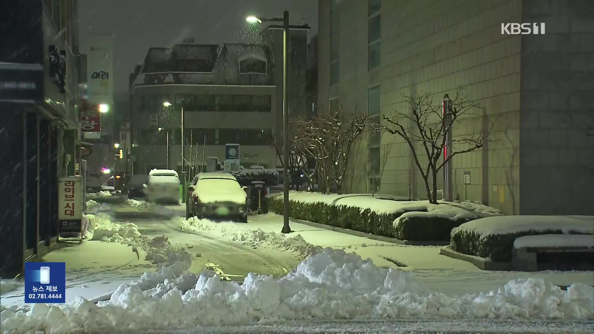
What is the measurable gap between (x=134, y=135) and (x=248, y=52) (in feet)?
39.2

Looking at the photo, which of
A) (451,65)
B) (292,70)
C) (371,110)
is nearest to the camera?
(451,65)

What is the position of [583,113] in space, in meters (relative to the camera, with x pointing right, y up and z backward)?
(7.22, 1.36, -16.48)

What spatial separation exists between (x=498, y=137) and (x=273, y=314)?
38.4 feet

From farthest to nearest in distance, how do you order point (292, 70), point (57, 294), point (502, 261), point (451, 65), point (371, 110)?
1. point (292, 70)
2. point (371, 110)
3. point (451, 65)
4. point (502, 261)
5. point (57, 294)

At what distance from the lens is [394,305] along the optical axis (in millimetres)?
8375

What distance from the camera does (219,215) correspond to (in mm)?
23281

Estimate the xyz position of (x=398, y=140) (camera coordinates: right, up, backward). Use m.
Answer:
(3.74, 0.97, -23.94)

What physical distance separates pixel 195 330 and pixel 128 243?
8799 millimetres

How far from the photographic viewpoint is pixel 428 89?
21469 mm

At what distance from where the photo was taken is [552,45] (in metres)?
16.6

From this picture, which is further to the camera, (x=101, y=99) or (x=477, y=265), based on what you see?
(x=101, y=99)

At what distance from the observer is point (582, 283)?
9344mm

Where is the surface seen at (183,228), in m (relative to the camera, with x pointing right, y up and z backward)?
(-3.74, -2.01, -21.52)

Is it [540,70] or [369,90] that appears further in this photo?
[369,90]

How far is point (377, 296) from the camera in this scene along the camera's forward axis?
8719 millimetres

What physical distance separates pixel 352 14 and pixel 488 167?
11.8m

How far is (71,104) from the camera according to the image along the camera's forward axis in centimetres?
1614

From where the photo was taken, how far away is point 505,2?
17.6 metres

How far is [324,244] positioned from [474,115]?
632 centimetres

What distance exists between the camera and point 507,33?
17.6 m

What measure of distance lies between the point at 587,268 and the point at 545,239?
3.22 ft

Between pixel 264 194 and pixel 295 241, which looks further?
pixel 264 194
